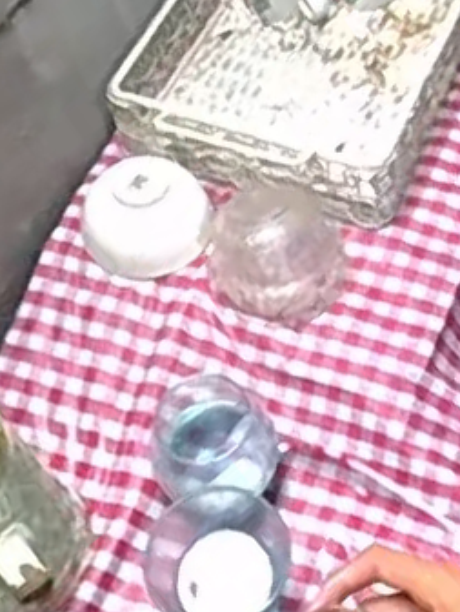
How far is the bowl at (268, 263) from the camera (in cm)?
88.5
